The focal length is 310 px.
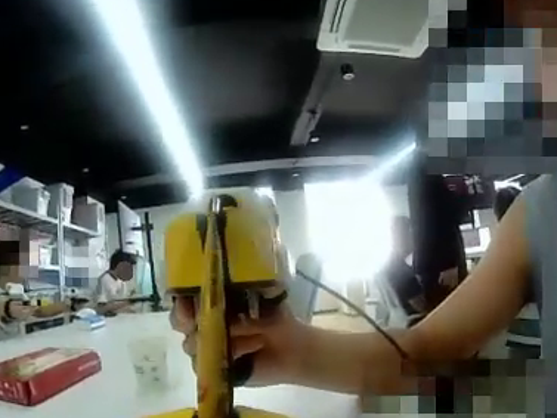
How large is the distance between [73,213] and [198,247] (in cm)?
456.8

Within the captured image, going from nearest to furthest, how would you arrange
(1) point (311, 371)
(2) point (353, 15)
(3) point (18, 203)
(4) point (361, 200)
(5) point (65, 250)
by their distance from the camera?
(1) point (311, 371), (2) point (353, 15), (3) point (18, 203), (5) point (65, 250), (4) point (361, 200)

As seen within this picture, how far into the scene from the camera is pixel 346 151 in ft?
16.240

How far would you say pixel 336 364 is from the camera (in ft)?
0.892

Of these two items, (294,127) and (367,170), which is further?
(367,170)

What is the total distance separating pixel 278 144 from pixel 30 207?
11.019 ft

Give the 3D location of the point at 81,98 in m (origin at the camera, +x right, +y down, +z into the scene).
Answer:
(-1.776, -1.148, 2.426)

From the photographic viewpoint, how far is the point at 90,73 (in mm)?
2161

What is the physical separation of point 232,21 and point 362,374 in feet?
8.180

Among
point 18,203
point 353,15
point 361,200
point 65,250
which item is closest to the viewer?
point 353,15

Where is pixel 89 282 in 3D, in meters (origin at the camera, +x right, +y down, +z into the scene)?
(-2.596, 0.948, 3.668)

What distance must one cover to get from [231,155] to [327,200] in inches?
72.98

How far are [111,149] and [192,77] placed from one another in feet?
5.123

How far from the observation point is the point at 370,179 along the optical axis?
562.7cm

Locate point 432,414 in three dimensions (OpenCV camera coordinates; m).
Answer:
(0.182, 0.210, 0.261)

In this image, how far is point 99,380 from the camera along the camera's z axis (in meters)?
0.455

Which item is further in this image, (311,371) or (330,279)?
(330,279)

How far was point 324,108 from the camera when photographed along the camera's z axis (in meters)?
3.616

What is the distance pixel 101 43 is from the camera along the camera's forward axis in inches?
74.51

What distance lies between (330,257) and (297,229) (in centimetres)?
72.1

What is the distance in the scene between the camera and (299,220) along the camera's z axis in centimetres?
534.8

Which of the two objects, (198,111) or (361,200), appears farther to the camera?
(361,200)

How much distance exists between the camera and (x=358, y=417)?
29.0 cm
